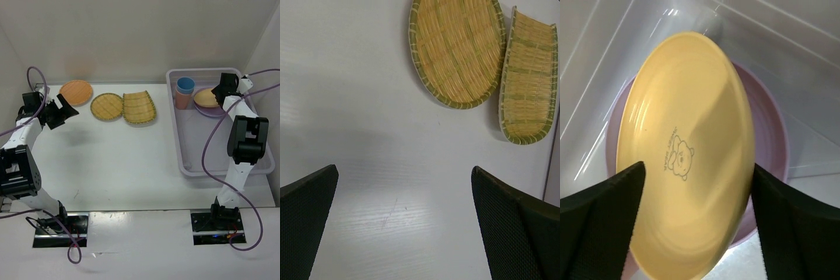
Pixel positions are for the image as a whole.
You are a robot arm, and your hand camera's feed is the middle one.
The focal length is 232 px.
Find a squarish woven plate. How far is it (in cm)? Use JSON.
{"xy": [527, 79], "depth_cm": 41.7}
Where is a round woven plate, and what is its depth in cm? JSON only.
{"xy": [458, 50], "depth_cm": 31.6}
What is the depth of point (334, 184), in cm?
14.4
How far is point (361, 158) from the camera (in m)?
0.27
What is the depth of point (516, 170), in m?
0.45
